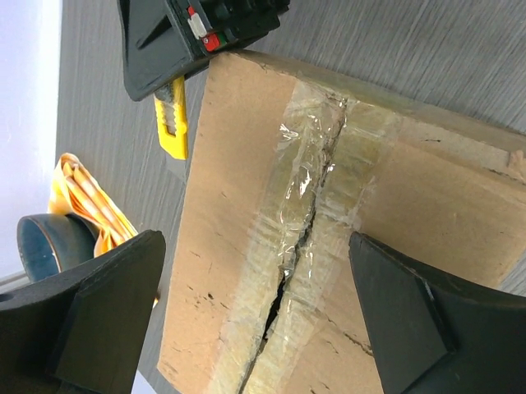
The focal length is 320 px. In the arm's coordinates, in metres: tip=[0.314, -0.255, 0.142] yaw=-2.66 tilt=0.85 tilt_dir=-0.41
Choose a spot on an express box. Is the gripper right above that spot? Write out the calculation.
Express box: at (239, 206)
Spot straight below the gripper: (283, 224)
Gap right in the picture ≈ -0.029 m
Gap up in the picture ≈ 0.006 m
Picture right, in the arm's axes = (cos(yaw), sin(yaw)) = (cos(-2.66), sin(-2.66)) = (-0.886, -0.463)
Picture up, in the arm's axes = (-sin(yaw), cos(yaw)) = (0.463, -0.886)
Move = gap right * picture right + gap up * picture up = -0.029 * (-0.886, -0.463) + 0.006 * (0.463, -0.886) = (0.028, 0.008) m
New position = tip + move = (0.314, -0.255) + (0.028, 0.008) = (0.342, -0.247) m
Distance to move = sqrt(0.028^2 + 0.008^2) = 0.029 m
Lined up (within 0.02 m)? 0.029 >= 0.02, so no
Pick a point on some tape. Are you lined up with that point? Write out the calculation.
Tape: at (308, 172)
Spot straight below the gripper: (283, 224)
Gap right in the picture ≈ 0.013 m
Gap up in the picture ≈ 0.029 m
Picture right, in the arm's axes = (cos(yaw), sin(yaw)) = (cos(-2.66), sin(-2.66)) = (-0.886, -0.463)
Picture up, in the arm's axes = (-sin(yaw), cos(yaw)) = (0.463, -0.886)
Move = gap right * picture right + gap up * picture up = 0.013 * (-0.886, -0.463) + 0.029 * (0.463, -0.886) = (0.002, -0.032) m
New position = tip + move = (0.314, -0.255) + (0.002, -0.032) = (0.316, -0.287) m
Distance to move = sqrt(0.002^2 + (-0.032)^2) = 0.032 m
Lined up (within 0.02 m)? 0.032 >= 0.02, so no
